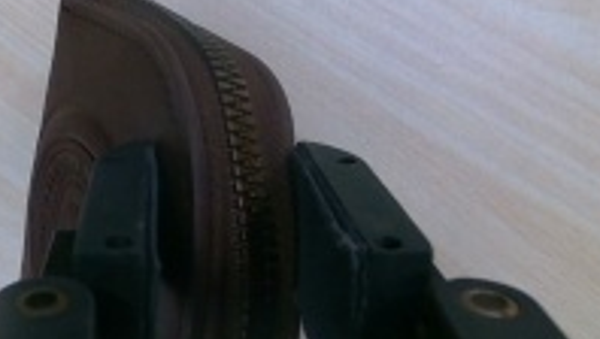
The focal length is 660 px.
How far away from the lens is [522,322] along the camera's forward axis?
0.074 meters

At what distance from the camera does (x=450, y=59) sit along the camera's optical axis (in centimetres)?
19.1

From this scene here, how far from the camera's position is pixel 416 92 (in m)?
0.192

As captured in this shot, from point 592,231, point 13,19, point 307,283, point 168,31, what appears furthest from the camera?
point 592,231

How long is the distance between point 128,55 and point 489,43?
0.104 metres

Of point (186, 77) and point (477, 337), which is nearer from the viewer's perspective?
point (477, 337)

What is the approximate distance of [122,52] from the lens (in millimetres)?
135

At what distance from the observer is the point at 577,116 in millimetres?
196

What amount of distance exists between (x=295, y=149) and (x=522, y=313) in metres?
0.050

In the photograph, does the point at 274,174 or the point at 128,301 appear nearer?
the point at 128,301

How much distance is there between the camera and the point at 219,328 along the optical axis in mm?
108

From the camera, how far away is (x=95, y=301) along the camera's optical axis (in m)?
0.073

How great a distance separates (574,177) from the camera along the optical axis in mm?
199

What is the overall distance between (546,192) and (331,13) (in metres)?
0.077

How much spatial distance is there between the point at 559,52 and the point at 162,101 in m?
0.120

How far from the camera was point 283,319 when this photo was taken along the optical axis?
11.3cm

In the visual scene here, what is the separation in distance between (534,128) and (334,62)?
5.7 centimetres

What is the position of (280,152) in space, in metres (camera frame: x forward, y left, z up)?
(0.114, 0.004, 0.003)

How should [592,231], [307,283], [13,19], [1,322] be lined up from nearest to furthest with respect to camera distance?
[1,322] → [307,283] → [13,19] → [592,231]

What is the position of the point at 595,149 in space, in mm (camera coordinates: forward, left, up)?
(198, -78, 6)

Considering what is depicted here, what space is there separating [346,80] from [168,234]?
92 millimetres

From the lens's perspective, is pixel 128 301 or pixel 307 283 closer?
pixel 128 301

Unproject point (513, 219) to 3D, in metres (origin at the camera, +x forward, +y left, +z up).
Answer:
(0.200, -0.058, -0.014)
